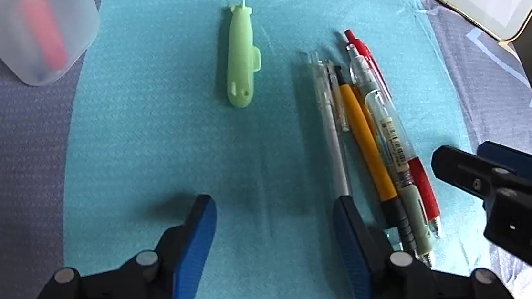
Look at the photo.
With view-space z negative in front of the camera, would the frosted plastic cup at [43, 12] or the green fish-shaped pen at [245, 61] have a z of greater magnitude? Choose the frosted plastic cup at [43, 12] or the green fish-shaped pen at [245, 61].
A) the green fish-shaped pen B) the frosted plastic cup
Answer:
A
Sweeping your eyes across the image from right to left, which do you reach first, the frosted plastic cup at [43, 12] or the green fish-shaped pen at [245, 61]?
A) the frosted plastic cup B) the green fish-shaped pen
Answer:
B
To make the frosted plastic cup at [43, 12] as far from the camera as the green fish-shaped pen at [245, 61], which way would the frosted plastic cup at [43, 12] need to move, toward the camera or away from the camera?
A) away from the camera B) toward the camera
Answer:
A
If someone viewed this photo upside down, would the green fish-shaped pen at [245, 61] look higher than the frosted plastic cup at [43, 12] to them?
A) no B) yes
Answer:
B
